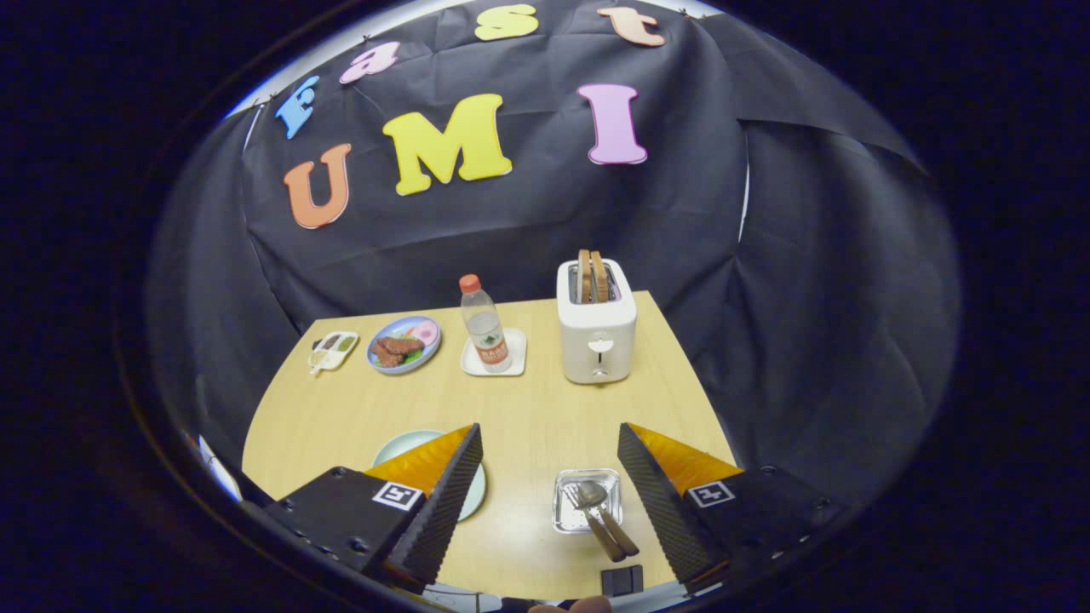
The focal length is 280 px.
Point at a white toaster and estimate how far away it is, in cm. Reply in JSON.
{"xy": [596, 327], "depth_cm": 39.7}
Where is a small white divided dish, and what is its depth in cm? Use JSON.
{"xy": [334, 349], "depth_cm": 58.5}
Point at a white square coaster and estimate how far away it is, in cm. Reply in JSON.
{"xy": [516, 353], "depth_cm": 57.0}
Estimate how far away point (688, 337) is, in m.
0.92
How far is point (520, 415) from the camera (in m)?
0.45
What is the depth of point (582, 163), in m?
0.63
